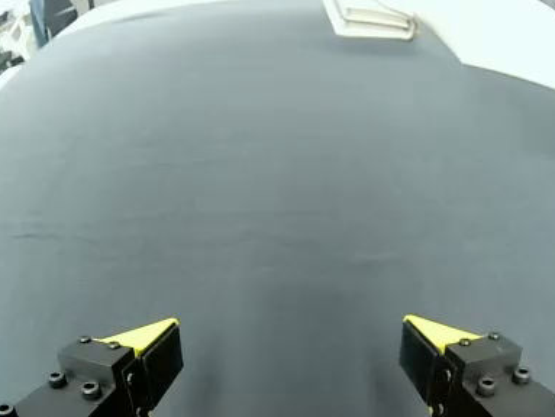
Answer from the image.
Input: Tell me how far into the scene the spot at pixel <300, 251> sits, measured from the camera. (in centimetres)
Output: 20.9 centimetres
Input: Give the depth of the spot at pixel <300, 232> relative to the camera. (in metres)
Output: 0.217 metres
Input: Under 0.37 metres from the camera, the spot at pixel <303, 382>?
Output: Yes
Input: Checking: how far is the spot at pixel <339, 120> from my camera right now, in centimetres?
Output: 29.3 centimetres
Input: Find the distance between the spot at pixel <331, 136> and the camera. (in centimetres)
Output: 27.9 centimetres
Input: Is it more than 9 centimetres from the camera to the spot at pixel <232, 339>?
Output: Yes
